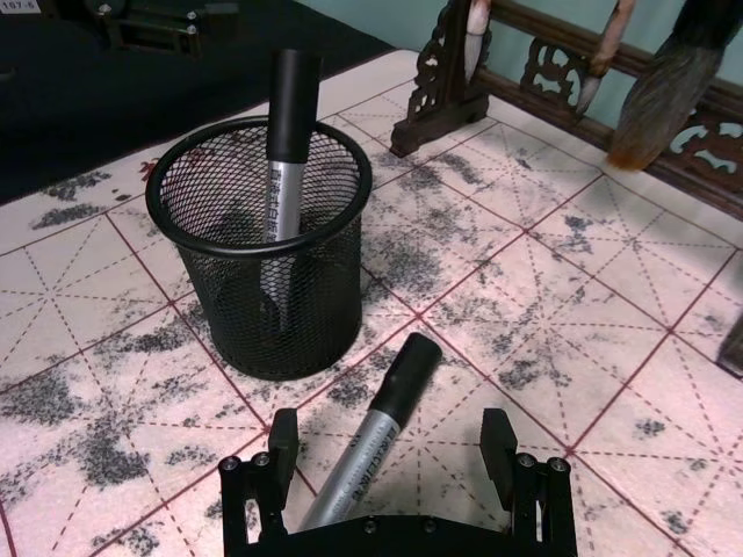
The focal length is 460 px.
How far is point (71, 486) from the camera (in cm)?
19.1
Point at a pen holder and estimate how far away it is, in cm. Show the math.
Pixel: (207, 185)
Edge pixels: (244, 373), (264, 117)
Apparent size = sqrt((264 - 244)^2 + (373 - 117)^2) = 257 px
Physical size: about 12.4 cm
Depth = focal length * physical size / apparent size = 460 * 12.4 / 257 = 22.2 cm
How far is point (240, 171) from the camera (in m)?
0.226
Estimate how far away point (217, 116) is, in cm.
38.2
